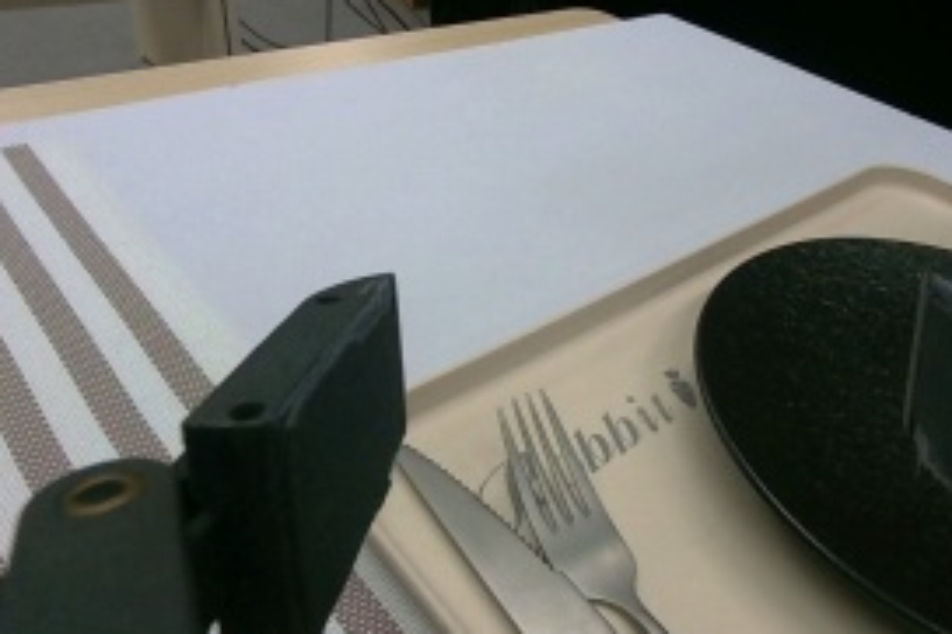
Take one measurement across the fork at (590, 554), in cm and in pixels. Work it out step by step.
True size ≈ 2.0 cm
Edge pixels: (565, 569), (622, 536)
Apparent size = √((622 − 565)² + (569 − 536)²) = 66 px
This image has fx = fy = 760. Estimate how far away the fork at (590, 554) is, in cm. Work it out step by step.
Distance = focal length × true size ÷ apparent size = 760 × 2.0 ÷ 66 = 23.0 cm
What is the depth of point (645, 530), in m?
0.231
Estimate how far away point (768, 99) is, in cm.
56.5
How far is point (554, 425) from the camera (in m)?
0.256
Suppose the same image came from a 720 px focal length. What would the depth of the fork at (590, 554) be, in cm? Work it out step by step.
Distance = focal length × true size ÷ apparent size = 720 × 2.0 ÷ 66 = 21.8 cm
